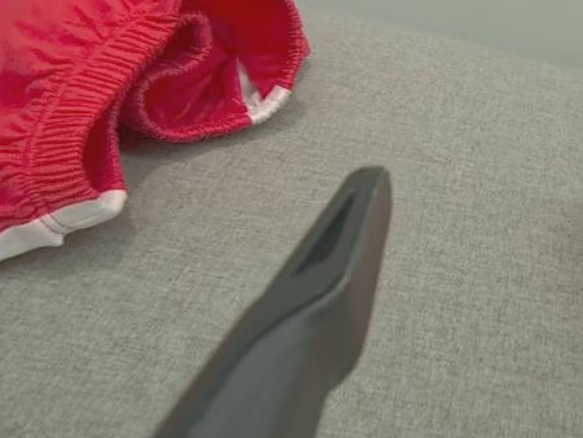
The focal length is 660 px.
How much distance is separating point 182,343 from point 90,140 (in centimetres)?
7.2

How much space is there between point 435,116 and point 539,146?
53 millimetres

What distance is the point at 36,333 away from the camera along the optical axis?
0.736 feet

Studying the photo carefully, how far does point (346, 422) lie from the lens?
0.196m

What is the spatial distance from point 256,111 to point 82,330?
0.112m

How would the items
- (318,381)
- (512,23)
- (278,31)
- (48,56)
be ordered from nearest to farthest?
(318,381) → (48,56) → (278,31) → (512,23)

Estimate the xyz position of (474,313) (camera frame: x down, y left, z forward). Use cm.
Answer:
(3.3, -6.1, 22.1)

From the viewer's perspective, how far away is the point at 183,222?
25.7cm

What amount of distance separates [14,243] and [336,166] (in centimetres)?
11.4

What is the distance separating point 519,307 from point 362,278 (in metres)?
0.151

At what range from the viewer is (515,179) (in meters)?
0.275

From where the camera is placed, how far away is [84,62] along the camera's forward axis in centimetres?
24.8

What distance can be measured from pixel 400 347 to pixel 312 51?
0.202 metres

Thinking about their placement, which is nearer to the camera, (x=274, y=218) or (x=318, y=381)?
(x=318, y=381)

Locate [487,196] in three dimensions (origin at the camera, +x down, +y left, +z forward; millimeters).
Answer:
(-9, -80, 267)

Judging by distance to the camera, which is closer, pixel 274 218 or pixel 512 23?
pixel 274 218

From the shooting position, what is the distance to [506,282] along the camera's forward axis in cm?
23.0

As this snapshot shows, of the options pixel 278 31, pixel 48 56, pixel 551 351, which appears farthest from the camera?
pixel 278 31

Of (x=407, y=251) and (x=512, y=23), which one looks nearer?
(x=407, y=251)

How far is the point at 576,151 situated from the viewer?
11.55 inches

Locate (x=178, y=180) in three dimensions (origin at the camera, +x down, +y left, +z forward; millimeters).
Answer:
(-15, 41, 274)

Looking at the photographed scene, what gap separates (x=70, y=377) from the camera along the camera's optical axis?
0.213 meters

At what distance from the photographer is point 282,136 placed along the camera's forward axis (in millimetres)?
296
